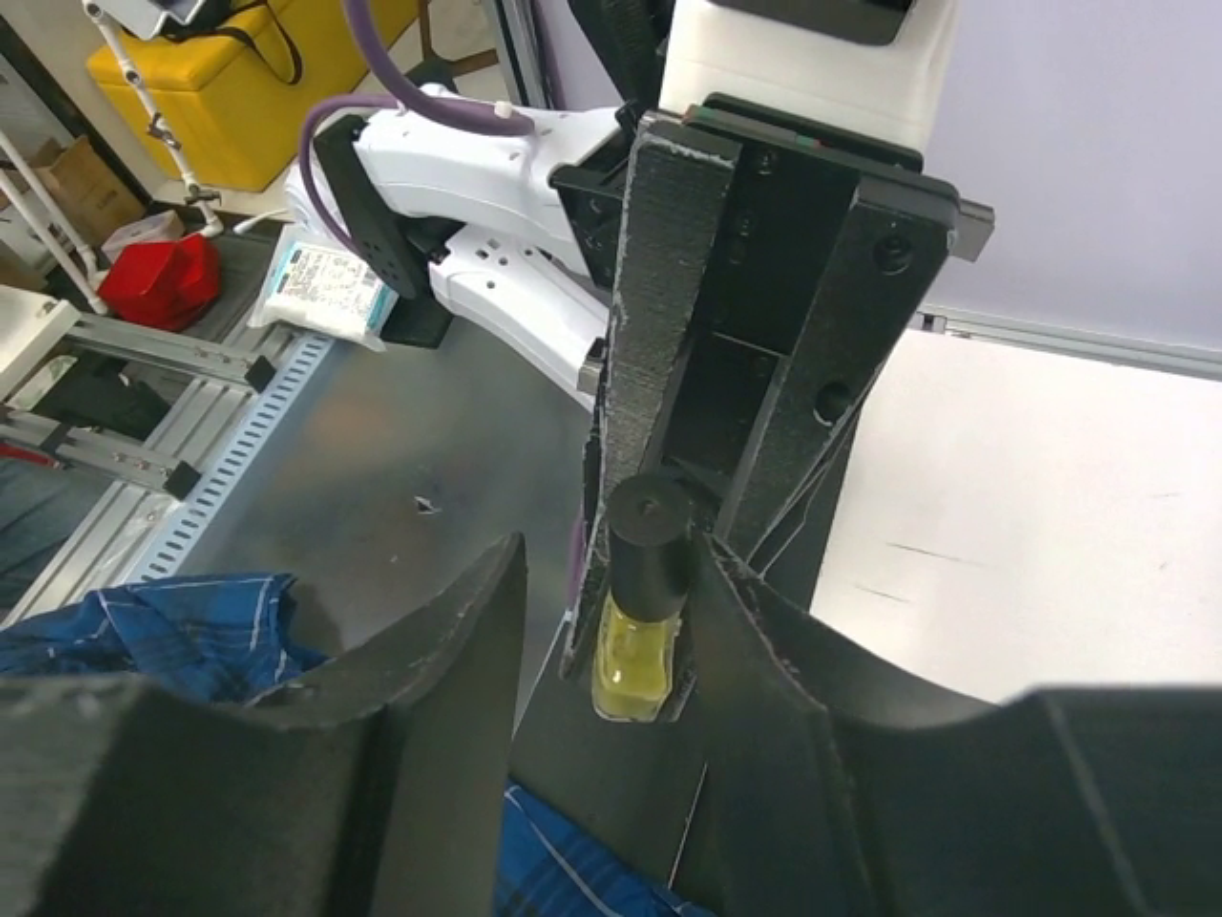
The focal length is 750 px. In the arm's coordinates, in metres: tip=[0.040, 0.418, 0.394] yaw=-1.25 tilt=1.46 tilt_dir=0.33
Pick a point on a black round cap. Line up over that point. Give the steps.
Black round cap: pixel (646, 507)
Spot straight below the gripper: (606, 555)
Offset right in the picture ≈ 0.010 m
Offset up in the picture ≈ 0.000 m
Picture right, in the arm's axes = (cos(yaw), sin(yaw)) = (cos(-1.25), sin(-1.25)) = (0.315, -0.949)
Picture up, in the arm's axes = (-sin(yaw), cos(yaw)) = (0.949, 0.315)
Move = offset right * picture right + offset up * picture up = 0.010 * (0.315, -0.949) + 0.000 * (0.949, 0.315) = (0.003, -0.009) m
Target = tip + move = (0.040, 0.418) + (0.003, -0.009) = (0.043, 0.409) m
Length of the move = sqrt(0.003^2 + (-0.009)^2) = 0.009 m
Lined up before the move (within 0.02 m)? 0.009 < 0.02, so yes
